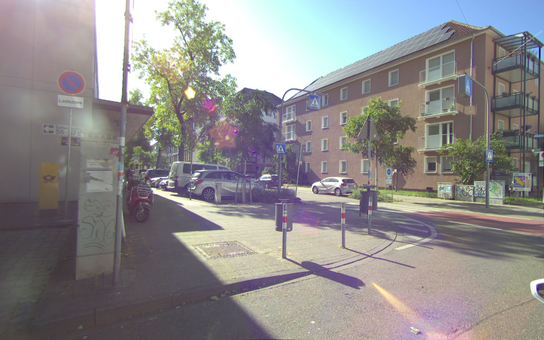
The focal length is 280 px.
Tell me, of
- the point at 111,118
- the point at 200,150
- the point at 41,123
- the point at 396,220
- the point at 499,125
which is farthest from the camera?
the point at 200,150

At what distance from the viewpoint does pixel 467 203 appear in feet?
53.2

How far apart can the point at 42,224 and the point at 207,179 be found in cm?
803

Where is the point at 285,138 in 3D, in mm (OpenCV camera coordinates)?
(1749, -4912, 42268)

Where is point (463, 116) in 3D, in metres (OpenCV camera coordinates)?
(14.97, -4.20, 22.05)

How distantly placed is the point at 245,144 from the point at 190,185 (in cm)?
422

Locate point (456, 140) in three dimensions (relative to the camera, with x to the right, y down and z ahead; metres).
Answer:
(12.48, -2.06, 19.07)

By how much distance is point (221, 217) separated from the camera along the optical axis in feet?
26.6

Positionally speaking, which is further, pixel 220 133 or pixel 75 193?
pixel 220 133

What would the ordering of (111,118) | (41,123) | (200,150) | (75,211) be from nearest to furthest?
(75,211)
(41,123)
(111,118)
(200,150)

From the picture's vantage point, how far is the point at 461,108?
72.8ft

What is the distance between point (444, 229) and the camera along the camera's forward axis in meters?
7.55

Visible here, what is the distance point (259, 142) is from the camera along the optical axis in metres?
12.1

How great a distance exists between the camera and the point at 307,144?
39.1 m

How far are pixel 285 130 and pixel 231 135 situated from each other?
107 ft

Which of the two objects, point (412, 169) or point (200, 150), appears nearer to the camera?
point (412, 169)

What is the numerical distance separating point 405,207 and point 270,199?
248 inches

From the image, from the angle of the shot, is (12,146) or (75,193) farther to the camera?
(12,146)

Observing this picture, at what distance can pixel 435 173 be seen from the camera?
78.1 feet

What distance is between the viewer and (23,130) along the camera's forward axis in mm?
9116

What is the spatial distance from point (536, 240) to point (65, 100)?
11.9 meters

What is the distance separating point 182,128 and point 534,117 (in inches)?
1306

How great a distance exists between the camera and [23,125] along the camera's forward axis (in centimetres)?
913
